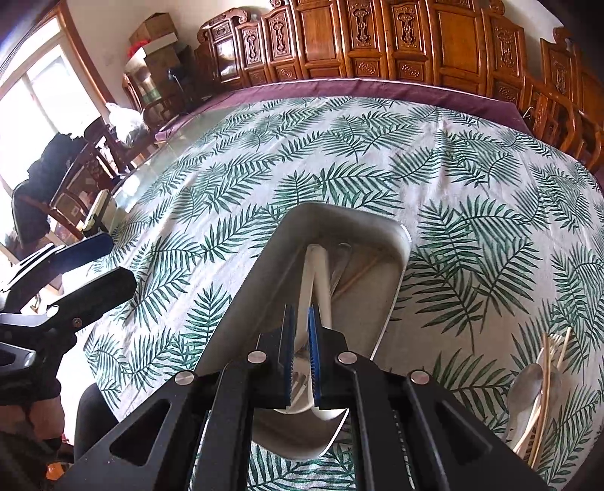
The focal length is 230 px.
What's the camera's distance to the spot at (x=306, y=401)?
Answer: 17.1 cm.
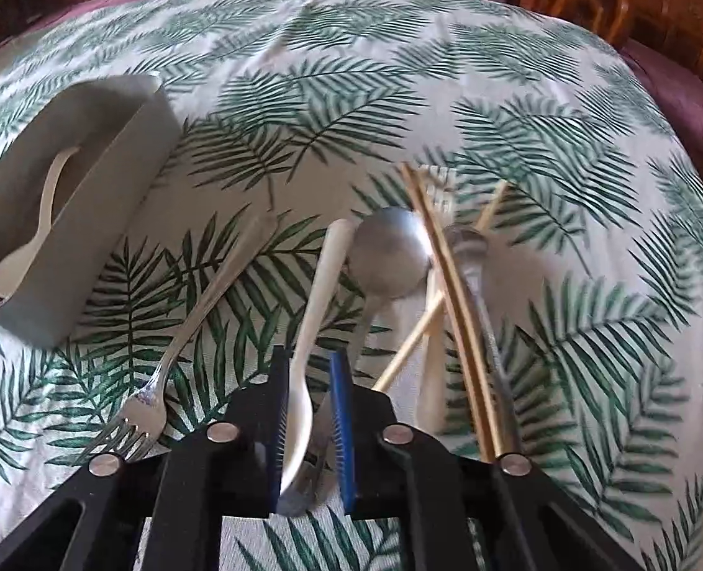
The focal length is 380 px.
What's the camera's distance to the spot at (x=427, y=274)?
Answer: 20.3 cm.
